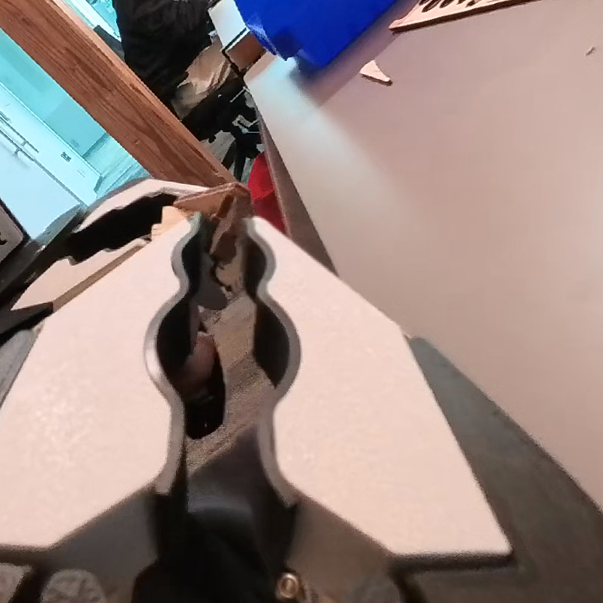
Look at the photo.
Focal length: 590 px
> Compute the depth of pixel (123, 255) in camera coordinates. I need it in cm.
18.7cm.
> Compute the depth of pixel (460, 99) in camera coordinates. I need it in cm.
29.1cm.
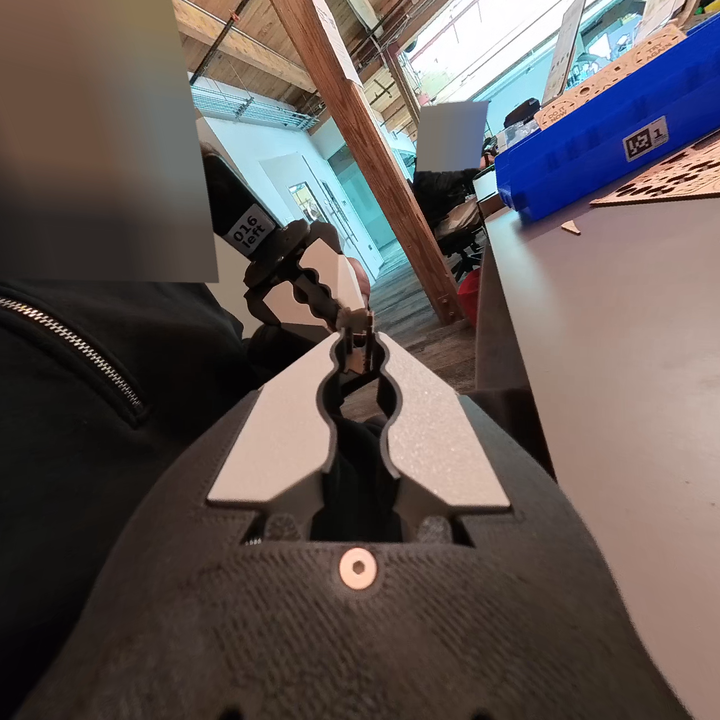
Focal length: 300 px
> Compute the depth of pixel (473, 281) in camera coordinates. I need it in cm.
169.7cm.
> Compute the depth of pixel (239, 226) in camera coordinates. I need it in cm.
24.2cm.
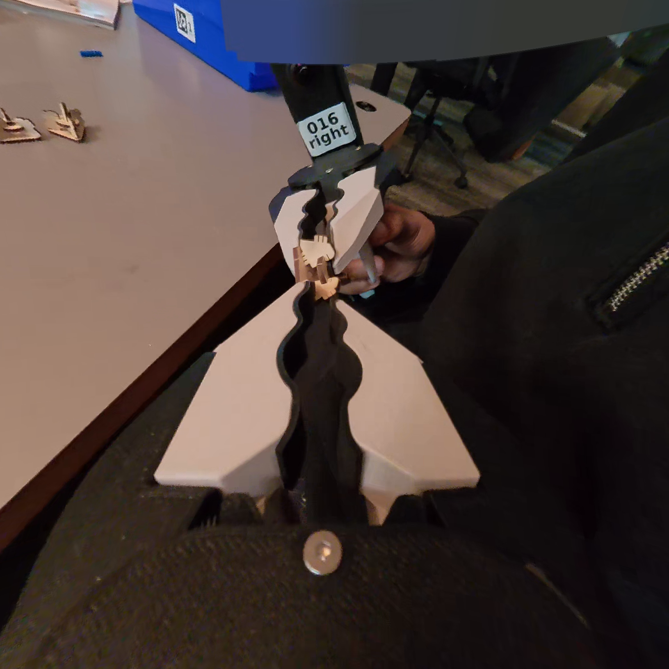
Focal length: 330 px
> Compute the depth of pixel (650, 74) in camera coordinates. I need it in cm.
19.1cm.
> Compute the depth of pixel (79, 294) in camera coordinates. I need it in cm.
20.8cm.
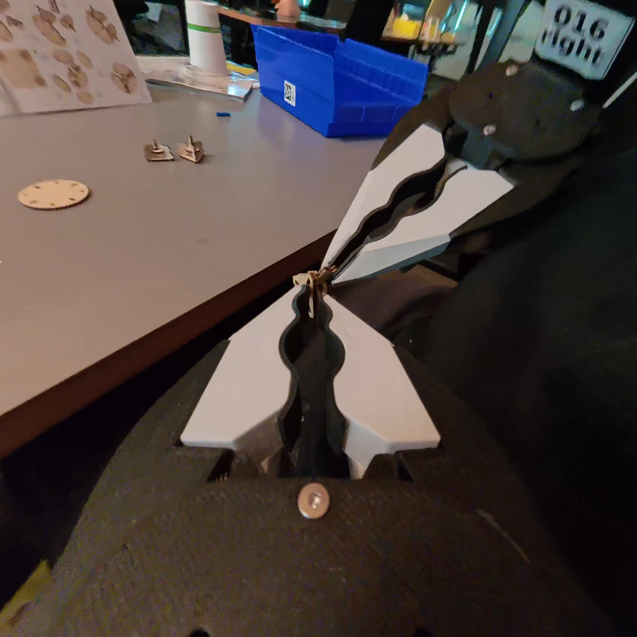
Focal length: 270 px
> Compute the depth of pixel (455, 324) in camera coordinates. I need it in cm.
15.3cm.
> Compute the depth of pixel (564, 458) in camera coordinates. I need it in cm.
9.7cm.
